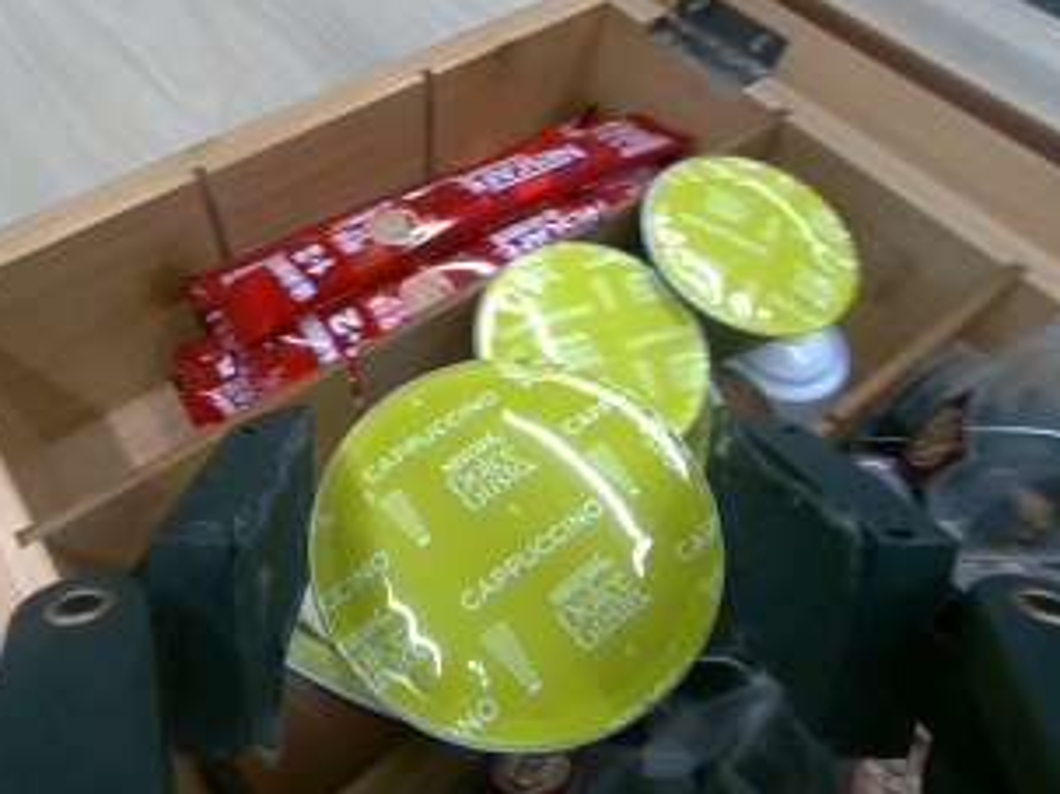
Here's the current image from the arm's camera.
distance from camera to the lid near (519, 533)	89 millimetres
the lid near (519, 533) width across	48 millimetres
